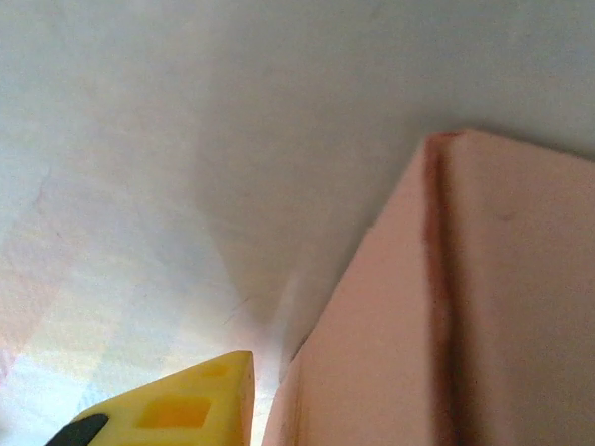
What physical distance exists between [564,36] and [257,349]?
0.292ft

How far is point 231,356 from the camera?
0.09m

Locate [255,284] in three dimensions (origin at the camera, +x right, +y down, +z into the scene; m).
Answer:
(-0.008, 0.012, 0.075)

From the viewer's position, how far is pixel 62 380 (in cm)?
17.1

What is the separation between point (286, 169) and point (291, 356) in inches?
2.53

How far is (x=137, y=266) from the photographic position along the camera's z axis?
78 mm

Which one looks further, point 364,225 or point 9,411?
point 9,411

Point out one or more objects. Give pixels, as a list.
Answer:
- card wall (473,311)

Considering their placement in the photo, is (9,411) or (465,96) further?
(9,411)

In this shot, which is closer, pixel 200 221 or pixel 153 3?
pixel 153 3

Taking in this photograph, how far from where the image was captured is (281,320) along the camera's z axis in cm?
8.6

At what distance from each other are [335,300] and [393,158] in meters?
0.03

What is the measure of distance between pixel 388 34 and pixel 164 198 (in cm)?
4.0

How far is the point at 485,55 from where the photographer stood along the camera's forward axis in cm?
3.6

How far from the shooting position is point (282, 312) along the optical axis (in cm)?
8.2

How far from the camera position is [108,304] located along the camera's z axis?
9.6cm

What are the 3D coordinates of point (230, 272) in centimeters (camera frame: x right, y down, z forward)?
(-1.3, 0.9, 7.4)

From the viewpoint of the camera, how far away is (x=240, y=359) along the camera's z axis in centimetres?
8.3
